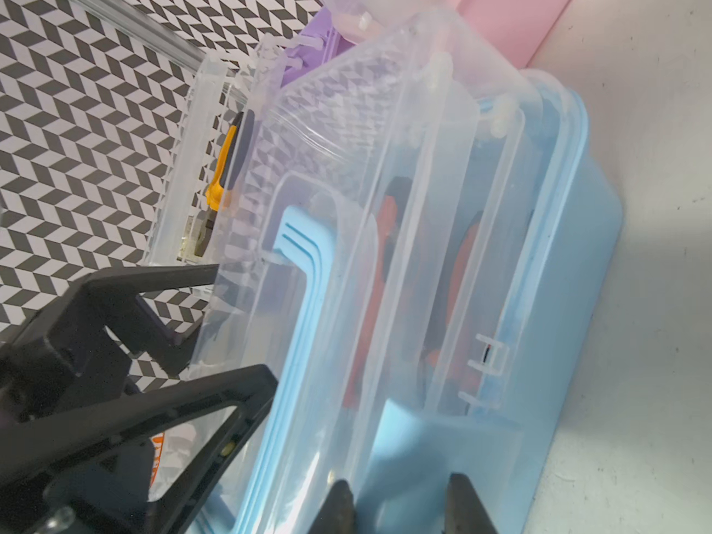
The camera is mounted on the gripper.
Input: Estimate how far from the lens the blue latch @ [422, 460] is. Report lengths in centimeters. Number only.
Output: 8
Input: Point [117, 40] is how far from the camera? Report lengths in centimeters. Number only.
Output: 65
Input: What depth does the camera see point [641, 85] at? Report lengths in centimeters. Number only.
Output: 18
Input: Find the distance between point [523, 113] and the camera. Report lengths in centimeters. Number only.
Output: 11
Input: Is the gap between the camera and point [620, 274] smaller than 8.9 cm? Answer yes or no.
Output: no
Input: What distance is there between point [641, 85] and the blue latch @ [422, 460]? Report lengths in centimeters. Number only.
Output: 19
